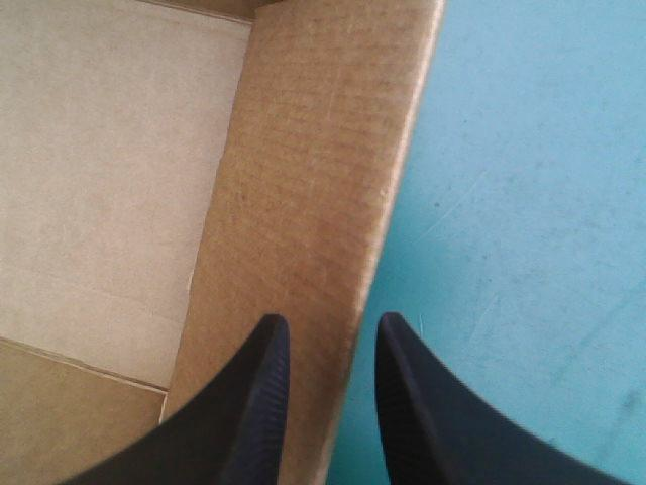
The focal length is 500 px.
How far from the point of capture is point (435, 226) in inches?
8.95

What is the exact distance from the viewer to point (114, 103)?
0.235m

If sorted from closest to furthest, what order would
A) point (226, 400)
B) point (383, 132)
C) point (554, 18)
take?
point (226, 400) → point (383, 132) → point (554, 18)

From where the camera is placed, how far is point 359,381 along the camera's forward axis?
0.233 meters

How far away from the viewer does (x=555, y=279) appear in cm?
22.3

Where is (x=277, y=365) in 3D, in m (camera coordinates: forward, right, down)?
(0.099, -0.009, 0.029)

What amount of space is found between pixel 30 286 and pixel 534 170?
0.795ft

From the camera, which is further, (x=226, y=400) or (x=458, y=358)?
(x=458, y=358)

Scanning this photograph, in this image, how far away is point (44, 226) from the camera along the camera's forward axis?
0.242 m

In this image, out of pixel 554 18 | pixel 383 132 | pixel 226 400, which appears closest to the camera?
pixel 226 400

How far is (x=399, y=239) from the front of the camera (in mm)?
229

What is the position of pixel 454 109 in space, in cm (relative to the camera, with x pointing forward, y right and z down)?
(22.5, 6.0, -4.9)

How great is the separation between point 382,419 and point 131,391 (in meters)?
0.168

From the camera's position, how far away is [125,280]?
0.239 metres

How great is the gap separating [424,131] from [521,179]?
4.8 cm

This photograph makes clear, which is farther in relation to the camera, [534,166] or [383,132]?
[534,166]

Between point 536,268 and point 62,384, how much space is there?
0.221 metres

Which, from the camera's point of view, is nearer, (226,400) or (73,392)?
(226,400)

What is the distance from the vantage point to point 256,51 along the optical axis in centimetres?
21.1

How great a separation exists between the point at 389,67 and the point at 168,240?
152mm

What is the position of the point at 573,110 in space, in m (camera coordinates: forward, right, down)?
(0.220, 0.110, -0.047)

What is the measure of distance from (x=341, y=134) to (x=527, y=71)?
5.00 inches

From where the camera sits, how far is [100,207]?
239 mm
